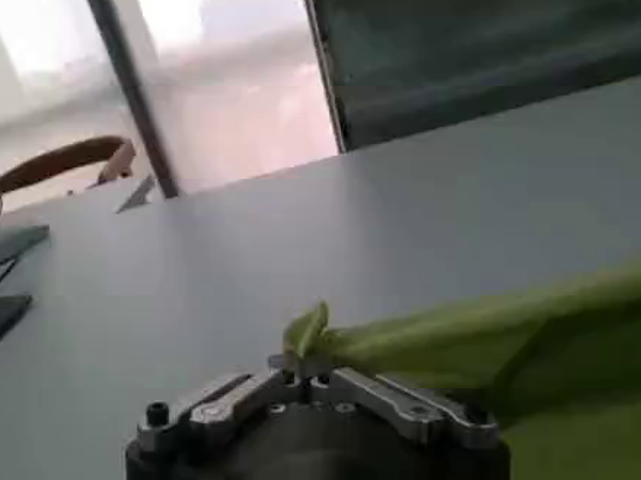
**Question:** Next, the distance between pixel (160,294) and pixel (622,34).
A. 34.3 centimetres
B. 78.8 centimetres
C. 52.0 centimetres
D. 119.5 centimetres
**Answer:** D. 119.5 centimetres

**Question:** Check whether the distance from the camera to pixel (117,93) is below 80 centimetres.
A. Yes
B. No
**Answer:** B. No

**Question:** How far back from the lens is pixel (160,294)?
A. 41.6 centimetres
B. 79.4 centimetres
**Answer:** A. 41.6 centimetres

